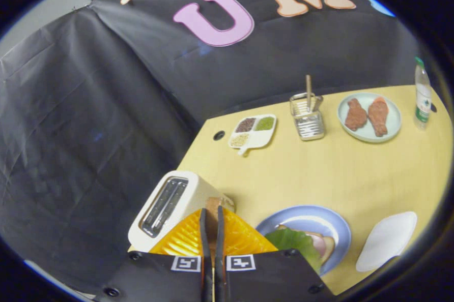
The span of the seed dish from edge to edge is 18.1 cm.
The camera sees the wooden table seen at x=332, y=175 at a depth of 30.8 cm.
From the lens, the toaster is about 28.8 cm away.
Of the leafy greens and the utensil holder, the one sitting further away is the utensil holder.
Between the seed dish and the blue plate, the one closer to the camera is the blue plate.
